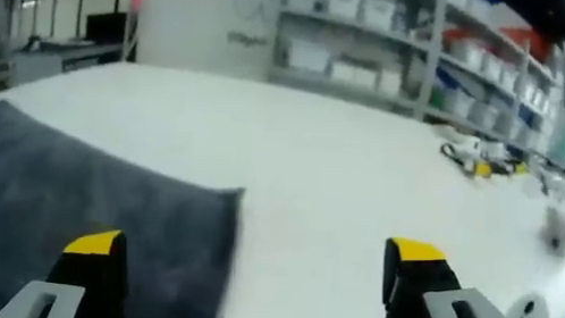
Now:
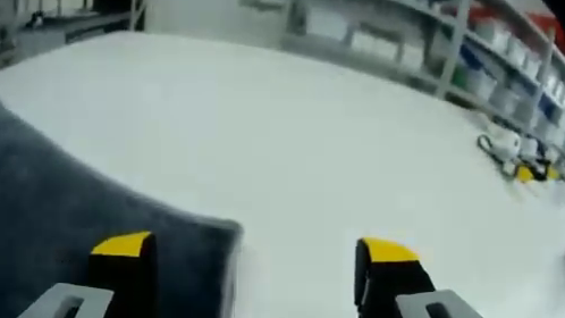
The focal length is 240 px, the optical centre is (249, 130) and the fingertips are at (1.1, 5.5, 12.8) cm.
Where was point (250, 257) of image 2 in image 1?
[254, 220]
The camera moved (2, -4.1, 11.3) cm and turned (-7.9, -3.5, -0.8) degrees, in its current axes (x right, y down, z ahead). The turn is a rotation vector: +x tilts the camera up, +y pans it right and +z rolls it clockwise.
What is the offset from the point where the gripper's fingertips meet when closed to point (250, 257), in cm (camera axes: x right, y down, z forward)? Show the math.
Same point in image 1: (254, 220)
Lens distortion: too large to triangulate
Depth ≈ 15.8 cm
Right of the camera ≈ 0.0 cm
Down from the camera ≈ 9.2 cm
From the fingertips = (right, down, depth) - fingertips = (0.0, 9.2, 15.8) - (1.1, 5.5, 12.8) = (-1.1, 3.7, 3.0) cm
Would closing now pinch that exact spot? no
